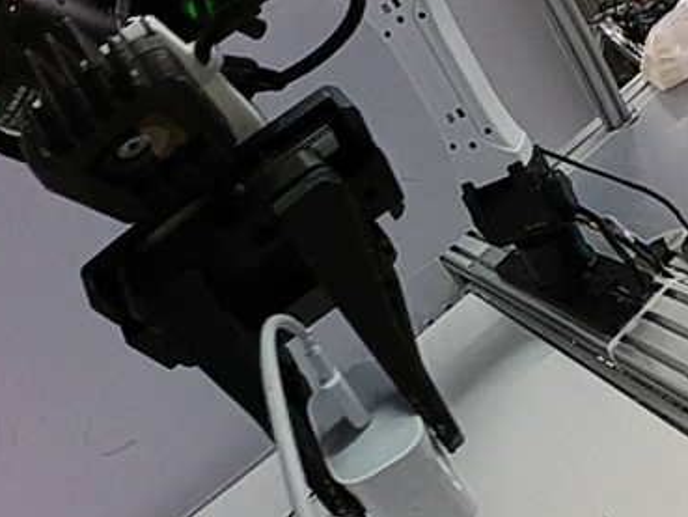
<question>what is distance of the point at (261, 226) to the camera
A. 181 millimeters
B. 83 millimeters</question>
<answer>A</answer>
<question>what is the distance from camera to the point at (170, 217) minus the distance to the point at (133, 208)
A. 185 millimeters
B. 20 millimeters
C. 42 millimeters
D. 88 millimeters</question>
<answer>C</answer>
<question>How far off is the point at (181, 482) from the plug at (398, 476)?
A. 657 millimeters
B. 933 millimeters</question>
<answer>A</answer>
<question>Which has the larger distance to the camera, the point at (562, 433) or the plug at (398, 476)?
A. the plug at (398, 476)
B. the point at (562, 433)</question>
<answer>B</answer>
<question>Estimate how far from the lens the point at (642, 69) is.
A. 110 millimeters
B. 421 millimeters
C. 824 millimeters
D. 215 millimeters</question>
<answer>C</answer>
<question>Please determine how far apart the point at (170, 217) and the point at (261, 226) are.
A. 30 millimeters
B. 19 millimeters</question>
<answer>A</answer>
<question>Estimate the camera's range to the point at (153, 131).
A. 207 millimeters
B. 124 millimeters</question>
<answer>B</answer>
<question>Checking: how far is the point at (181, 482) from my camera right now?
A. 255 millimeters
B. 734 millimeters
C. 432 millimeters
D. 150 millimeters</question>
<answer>B</answer>
